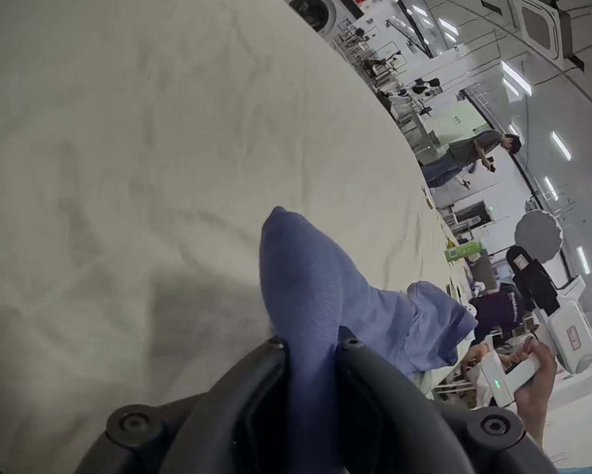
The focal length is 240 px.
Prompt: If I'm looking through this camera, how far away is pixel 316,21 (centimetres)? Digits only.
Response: 142.1

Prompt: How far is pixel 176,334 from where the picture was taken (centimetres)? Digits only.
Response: 12.9

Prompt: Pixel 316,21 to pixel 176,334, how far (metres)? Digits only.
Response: 2.231

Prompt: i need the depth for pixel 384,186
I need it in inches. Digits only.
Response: 21.2

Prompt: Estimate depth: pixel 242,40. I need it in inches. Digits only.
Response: 11.6

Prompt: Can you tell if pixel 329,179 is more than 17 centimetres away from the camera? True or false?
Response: True.

